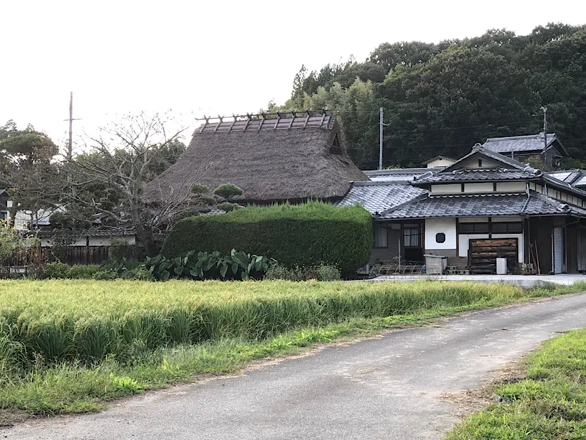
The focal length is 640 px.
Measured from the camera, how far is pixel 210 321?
335 inches

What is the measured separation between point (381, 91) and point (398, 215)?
29.2 m

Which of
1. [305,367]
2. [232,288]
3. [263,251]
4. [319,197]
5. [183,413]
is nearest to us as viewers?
[183,413]

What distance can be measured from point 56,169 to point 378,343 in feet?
50.0

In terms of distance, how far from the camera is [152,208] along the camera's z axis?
23358 mm

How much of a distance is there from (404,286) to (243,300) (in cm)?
515

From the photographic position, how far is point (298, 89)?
61713 millimetres

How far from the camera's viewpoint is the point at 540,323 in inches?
420

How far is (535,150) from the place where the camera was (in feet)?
139

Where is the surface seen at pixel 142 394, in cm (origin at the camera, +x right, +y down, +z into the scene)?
(-135, 157, 574)

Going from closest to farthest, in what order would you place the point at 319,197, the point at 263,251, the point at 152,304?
the point at 152,304 < the point at 263,251 < the point at 319,197

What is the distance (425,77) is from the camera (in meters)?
47.5

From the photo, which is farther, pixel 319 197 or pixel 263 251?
pixel 319 197

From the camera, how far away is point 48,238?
78.0 feet

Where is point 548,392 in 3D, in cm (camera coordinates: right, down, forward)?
(207, 140, 524)

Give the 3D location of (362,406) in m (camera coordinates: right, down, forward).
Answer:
(0.57, 1.52, 5.26)

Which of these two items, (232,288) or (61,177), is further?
(61,177)

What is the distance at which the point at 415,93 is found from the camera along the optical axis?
47.8 metres

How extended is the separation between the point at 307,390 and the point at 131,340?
7.65 feet

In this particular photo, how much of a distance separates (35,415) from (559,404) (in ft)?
13.2

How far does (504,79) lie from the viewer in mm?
46074

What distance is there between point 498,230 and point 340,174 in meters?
7.62

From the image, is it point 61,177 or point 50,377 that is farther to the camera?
point 61,177
